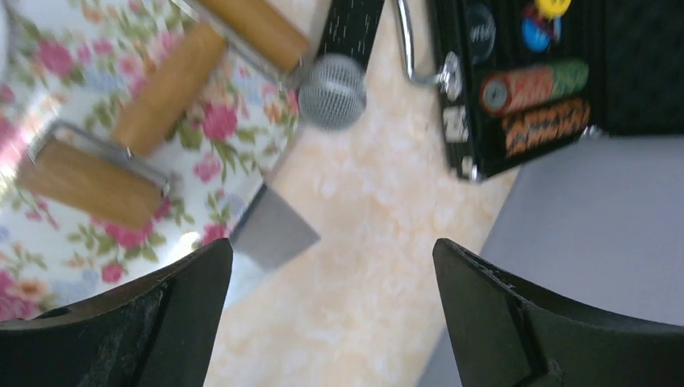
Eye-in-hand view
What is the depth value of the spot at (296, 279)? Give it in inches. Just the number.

11.5

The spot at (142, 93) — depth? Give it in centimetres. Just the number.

20.9

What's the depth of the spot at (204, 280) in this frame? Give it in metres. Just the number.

0.116

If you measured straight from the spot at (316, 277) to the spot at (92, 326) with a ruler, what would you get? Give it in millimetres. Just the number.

245

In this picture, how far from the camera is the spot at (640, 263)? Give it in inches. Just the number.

13.1

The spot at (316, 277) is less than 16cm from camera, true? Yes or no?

no

